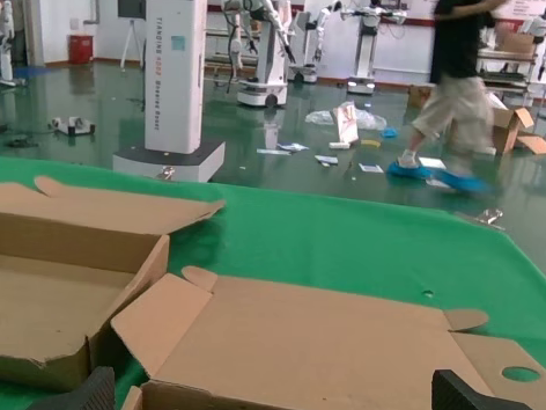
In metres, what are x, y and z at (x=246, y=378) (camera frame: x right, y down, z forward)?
(-0.018, 0.118, 0.311)

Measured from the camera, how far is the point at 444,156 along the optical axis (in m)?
3.96

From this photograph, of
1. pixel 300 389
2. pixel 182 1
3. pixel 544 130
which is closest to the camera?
pixel 300 389

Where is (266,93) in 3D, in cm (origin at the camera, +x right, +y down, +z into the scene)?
(-8.0, -131.7, 532.5)

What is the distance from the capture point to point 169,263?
52.8 cm

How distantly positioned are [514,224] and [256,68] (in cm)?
358.6

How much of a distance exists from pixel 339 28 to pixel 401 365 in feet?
22.79

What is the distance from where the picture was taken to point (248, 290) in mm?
474

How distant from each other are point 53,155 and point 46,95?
7.820ft

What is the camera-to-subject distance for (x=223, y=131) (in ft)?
14.04

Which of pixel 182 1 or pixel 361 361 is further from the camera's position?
pixel 182 1

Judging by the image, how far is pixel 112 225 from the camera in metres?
0.51

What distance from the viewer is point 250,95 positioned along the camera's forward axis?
5319 millimetres

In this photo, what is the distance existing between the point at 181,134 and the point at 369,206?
1992mm

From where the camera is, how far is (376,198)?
3.03m

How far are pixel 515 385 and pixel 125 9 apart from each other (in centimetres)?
740.9

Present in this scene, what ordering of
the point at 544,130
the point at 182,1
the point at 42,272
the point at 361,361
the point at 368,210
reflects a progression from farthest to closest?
the point at 544,130 → the point at 182,1 → the point at 368,210 → the point at 42,272 → the point at 361,361

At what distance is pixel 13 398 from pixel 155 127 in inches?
93.51

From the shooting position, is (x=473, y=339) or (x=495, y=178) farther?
(x=495, y=178)

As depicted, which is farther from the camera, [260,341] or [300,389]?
[260,341]

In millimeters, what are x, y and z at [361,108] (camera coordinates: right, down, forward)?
(1090, -1201, 5691)

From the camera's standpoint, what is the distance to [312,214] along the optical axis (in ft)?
2.30

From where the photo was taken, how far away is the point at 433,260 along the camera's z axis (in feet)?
1.98
